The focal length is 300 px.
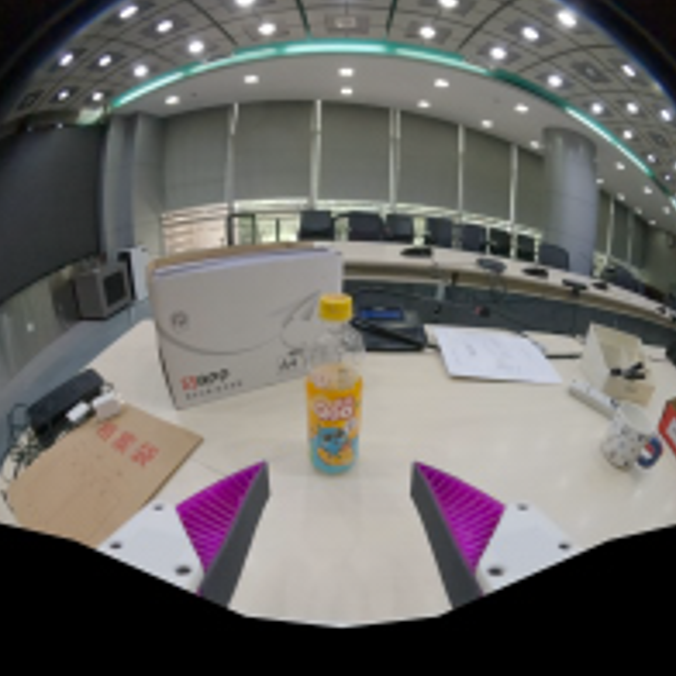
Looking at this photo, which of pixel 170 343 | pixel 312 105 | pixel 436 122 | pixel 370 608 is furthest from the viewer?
pixel 436 122

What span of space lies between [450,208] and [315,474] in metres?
5.861

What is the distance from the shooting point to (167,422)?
0.401 m

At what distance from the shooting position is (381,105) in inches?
156.72

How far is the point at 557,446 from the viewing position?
0.362 metres

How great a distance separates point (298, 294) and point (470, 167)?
6.029 meters

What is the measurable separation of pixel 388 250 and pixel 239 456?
6.730ft

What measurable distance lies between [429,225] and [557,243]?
2.184 metres

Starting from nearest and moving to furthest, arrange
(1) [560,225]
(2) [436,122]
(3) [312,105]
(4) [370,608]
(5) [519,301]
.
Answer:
1. (4) [370,608]
2. (5) [519,301]
3. (1) [560,225]
4. (3) [312,105]
5. (2) [436,122]

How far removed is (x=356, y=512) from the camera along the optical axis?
0.966ft

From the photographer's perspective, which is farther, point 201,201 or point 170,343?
point 201,201

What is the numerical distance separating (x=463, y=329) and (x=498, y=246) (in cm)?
558.2

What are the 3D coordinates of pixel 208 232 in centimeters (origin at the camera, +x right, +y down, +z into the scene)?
(-218.2, -180.3, 456.0)

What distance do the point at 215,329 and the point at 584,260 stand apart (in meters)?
4.994

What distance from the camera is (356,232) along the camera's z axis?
14.967 ft

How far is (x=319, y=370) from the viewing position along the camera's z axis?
29.1cm

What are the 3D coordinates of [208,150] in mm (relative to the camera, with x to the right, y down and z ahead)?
(-2162, -3184, 3965)

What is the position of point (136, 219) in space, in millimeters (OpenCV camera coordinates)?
(-2883, -1750, 3334)

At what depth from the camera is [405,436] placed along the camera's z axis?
16.13 inches

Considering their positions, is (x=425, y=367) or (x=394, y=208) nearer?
(x=425, y=367)

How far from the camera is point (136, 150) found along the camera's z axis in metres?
2.904

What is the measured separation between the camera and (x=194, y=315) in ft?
1.300
